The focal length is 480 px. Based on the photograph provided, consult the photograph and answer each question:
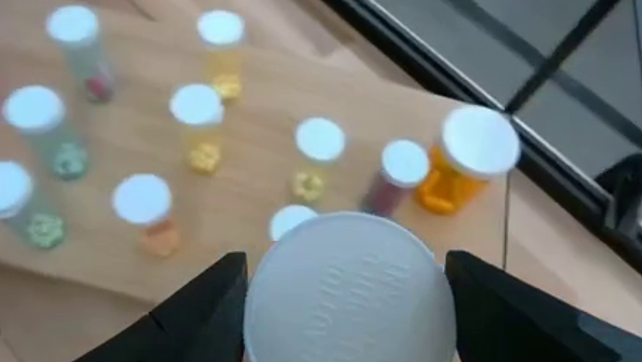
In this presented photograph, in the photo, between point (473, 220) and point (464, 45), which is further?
point (464, 45)

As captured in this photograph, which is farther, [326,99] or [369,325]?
[326,99]

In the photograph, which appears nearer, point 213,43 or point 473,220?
point 213,43

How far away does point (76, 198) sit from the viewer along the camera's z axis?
0.28 m

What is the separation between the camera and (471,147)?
262 mm

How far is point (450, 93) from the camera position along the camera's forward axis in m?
0.40

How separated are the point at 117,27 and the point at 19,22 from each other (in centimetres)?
6.7

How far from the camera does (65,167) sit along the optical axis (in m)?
0.29

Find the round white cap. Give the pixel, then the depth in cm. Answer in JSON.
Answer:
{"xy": [350, 321], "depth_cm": 9.5}

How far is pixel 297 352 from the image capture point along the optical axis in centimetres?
9.2

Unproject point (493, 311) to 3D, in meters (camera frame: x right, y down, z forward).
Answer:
(0.031, 0.023, 0.086)

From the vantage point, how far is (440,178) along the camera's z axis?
0.962ft

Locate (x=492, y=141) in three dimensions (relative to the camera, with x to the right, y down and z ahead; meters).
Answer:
(0.094, -0.022, 0.265)

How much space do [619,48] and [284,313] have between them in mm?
2069

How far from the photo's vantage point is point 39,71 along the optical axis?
321 mm

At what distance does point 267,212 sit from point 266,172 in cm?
2.8

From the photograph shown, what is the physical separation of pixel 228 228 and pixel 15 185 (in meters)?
0.11

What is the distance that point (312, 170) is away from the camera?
1.024ft
